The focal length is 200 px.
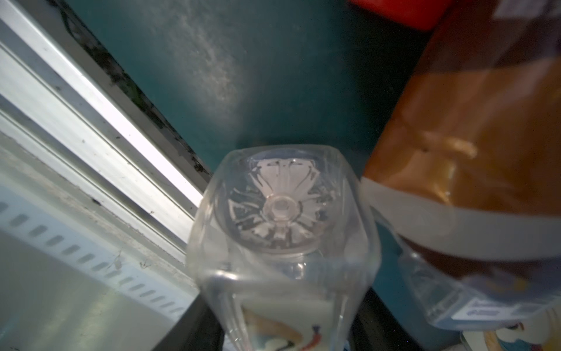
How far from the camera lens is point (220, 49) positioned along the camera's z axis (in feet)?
0.265

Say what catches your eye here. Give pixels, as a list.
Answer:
- orange-labelled bottle (470, 137)
- clear bottle (282, 213)

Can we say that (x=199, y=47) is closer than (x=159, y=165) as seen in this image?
Yes

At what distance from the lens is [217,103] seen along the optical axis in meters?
0.092

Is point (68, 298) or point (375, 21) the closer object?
point (375, 21)

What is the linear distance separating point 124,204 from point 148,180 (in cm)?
2.9

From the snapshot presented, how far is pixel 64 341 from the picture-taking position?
21.5cm

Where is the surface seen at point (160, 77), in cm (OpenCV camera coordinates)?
(-5.3, -3.5, 8.6)

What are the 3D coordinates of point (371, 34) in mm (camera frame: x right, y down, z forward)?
(36, -47, 79)

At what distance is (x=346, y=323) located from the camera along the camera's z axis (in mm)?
68

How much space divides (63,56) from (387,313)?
0.151 metres

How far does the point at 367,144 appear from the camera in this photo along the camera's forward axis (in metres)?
0.104

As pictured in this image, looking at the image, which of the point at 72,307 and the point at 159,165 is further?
the point at 72,307

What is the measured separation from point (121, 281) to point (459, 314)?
0.232m

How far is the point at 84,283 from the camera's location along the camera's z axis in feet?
0.523

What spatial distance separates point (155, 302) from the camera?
177 millimetres

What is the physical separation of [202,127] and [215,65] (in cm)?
2.9

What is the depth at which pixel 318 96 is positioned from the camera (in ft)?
0.298
